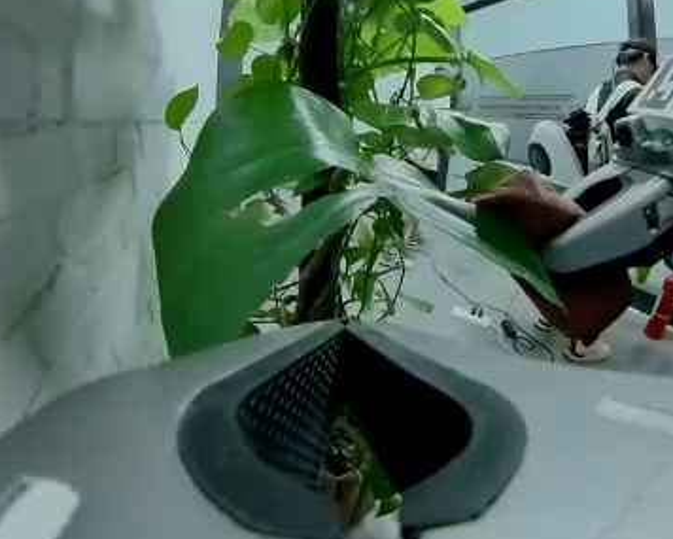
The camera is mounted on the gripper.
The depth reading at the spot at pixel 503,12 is 1.87 m.
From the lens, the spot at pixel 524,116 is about 2.15 m away.
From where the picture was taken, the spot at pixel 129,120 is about 0.34 m away.
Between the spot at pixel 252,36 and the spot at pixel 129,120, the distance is 0.32 m.
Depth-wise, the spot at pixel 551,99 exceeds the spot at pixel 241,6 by 1.38 m.
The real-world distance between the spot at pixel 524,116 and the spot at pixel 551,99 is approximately 0.32 m.
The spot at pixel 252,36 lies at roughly 0.45 m from the camera.
